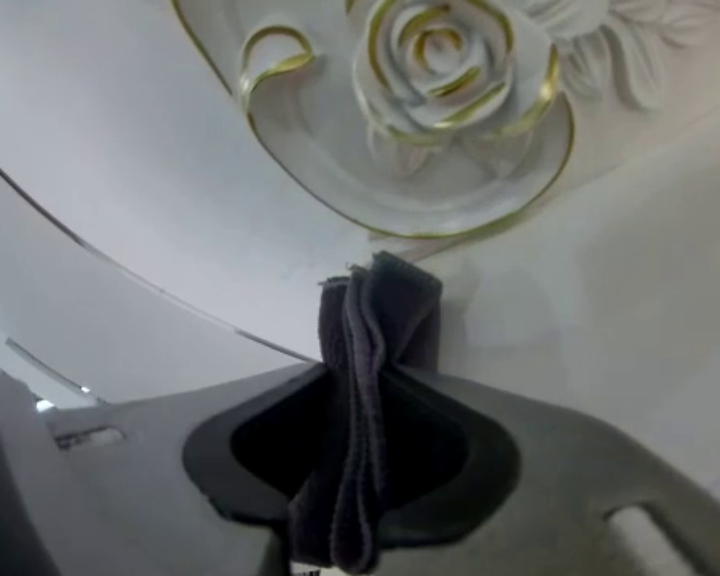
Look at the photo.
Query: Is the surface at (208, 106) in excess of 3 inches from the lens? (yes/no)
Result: yes
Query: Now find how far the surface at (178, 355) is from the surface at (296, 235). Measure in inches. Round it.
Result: The distance is about 18 inches.
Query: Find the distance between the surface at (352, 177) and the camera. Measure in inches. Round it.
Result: It's roughly 4 inches from the lens.
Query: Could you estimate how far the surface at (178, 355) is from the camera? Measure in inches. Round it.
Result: 17 inches or so.
